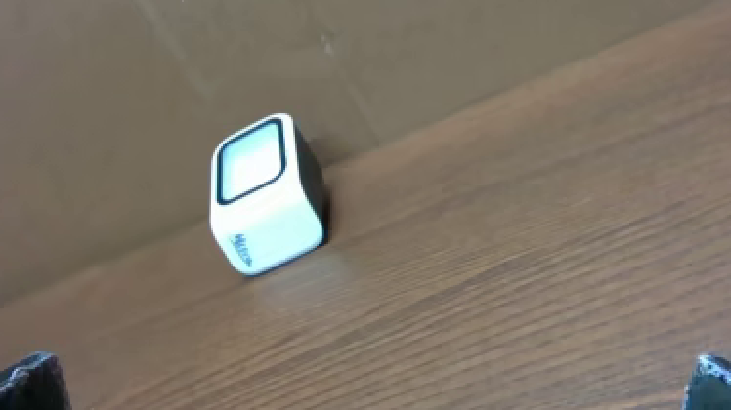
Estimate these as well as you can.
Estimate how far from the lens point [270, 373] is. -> Somewhere near 44.3 centimeters.
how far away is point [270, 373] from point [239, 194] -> I get 17.5 centimeters.
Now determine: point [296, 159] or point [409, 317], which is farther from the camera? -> Point [296, 159] sits farther back.
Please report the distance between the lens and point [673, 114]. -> It's roughly 44.9 centimeters from the lens.
